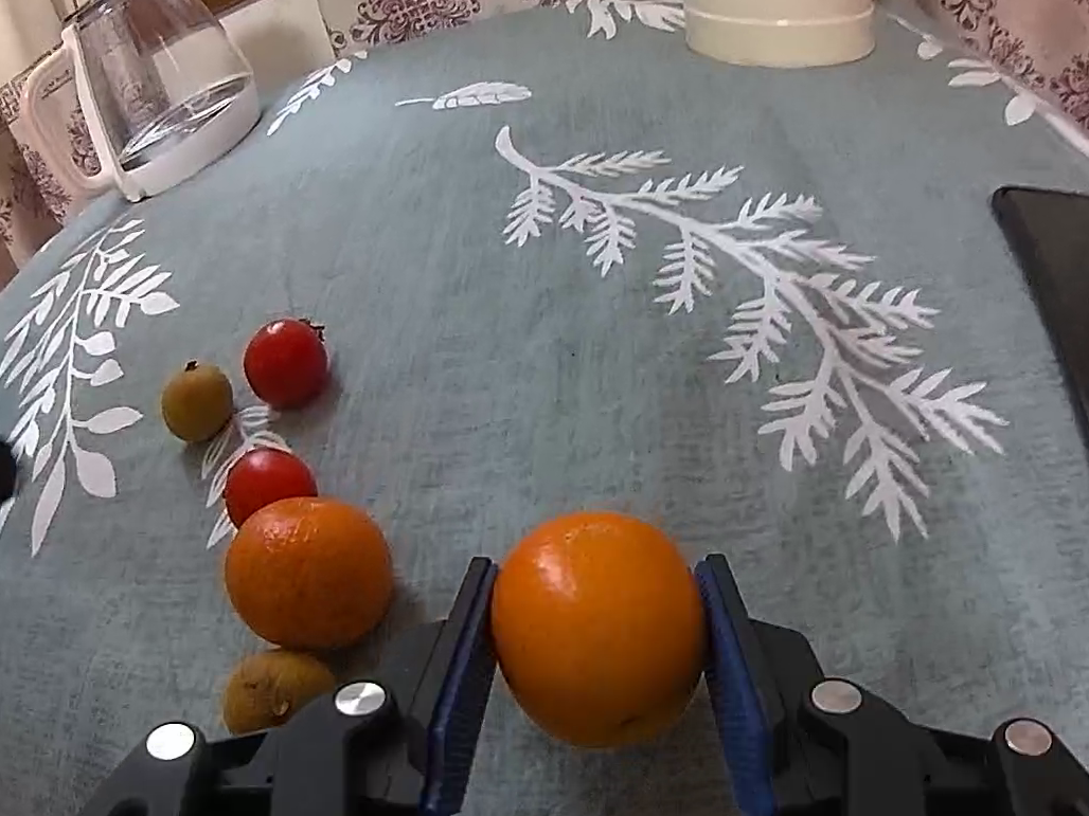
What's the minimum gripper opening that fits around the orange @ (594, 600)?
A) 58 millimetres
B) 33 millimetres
B) 33 millimetres
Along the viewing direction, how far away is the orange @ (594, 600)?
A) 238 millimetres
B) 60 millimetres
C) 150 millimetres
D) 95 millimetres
D) 95 millimetres
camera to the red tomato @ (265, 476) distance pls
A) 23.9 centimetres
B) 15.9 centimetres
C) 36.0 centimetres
B) 15.9 centimetres
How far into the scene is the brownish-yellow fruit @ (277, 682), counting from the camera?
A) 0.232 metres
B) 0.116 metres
B) 0.116 metres
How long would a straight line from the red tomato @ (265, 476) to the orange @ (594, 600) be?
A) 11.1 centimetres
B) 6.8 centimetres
A) 11.1 centimetres
